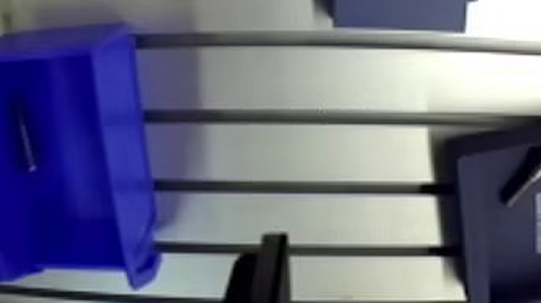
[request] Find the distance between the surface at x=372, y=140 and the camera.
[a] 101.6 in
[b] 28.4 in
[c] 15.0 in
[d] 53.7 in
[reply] [c] 15.0 in
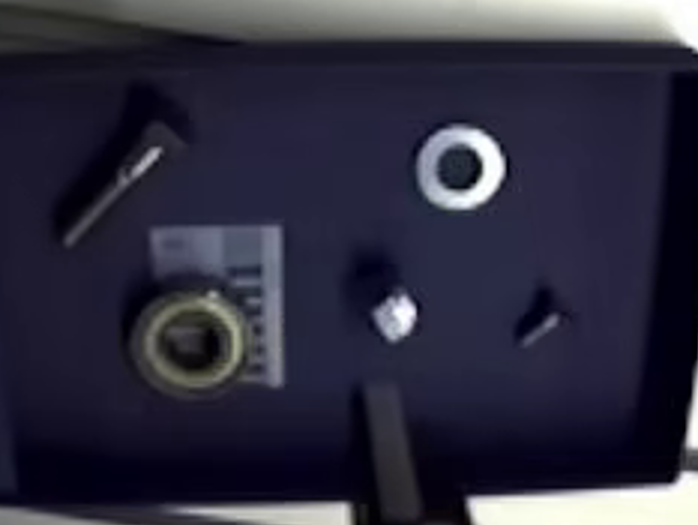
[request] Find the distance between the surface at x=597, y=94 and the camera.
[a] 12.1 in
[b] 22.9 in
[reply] [a] 12.1 in
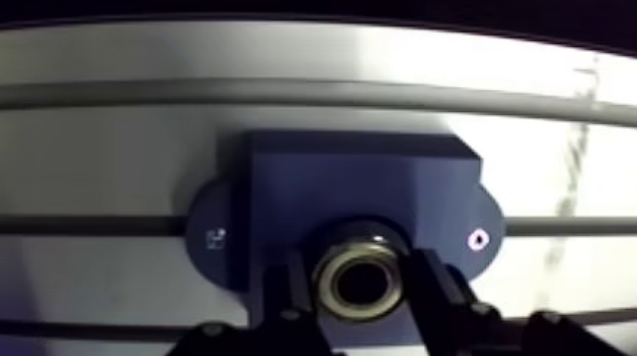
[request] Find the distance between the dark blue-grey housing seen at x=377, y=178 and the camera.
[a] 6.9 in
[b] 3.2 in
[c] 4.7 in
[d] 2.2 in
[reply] [a] 6.9 in
